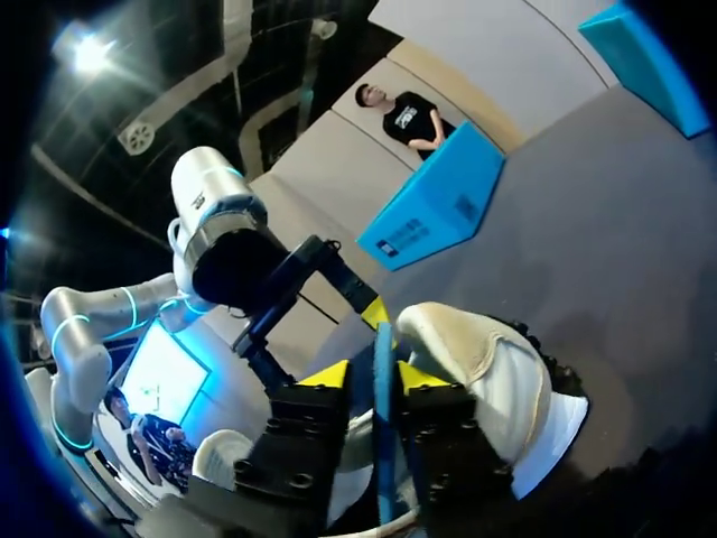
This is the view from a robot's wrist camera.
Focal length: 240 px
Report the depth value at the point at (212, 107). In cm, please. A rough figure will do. Around 257 cm
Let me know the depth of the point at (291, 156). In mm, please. Around 1785 mm
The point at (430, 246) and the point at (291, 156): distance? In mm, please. Around 1827 mm
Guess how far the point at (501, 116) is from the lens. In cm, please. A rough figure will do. Around 153 cm
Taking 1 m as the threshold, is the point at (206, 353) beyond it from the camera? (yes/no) Yes
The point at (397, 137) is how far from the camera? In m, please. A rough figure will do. Around 1.76 m
